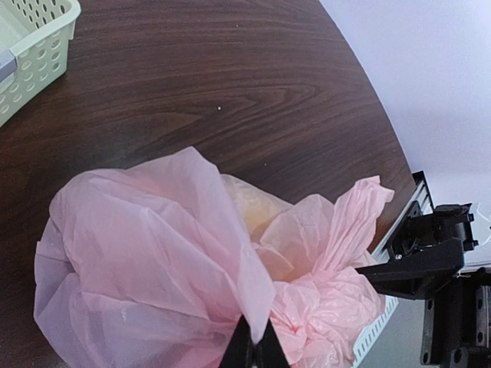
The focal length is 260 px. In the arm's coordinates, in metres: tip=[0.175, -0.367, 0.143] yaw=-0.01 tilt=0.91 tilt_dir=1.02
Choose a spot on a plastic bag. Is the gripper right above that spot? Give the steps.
Plastic bag: pixel (150, 271)
Going straight down, the gripper lands at: (167, 294)
Error right in the image ≈ -0.033 m
Error up in the image ≈ 0.020 m
Image right, in the arm's axes = (cos(yaw), sin(yaw)) = (cos(-0.01), sin(-0.01)) = (1.000, -0.010)
Image up, in the arm's axes = (-sin(yaw), cos(yaw)) = (0.010, 1.000)
Move = error right · image right + error up · image up = -0.033 · (1.000, -0.010) + 0.020 · (0.010, 1.000) = (-0.033, 0.020) m
Target = tip + move = (0.175, -0.367) + (-0.033, 0.020) = (0.142, -0.347) m
Distance to move = √((-0.033)² + 0.020²) = 0.039 m
Lined up (within 0.02 m)? 0.039 ≥ 0.02, so no
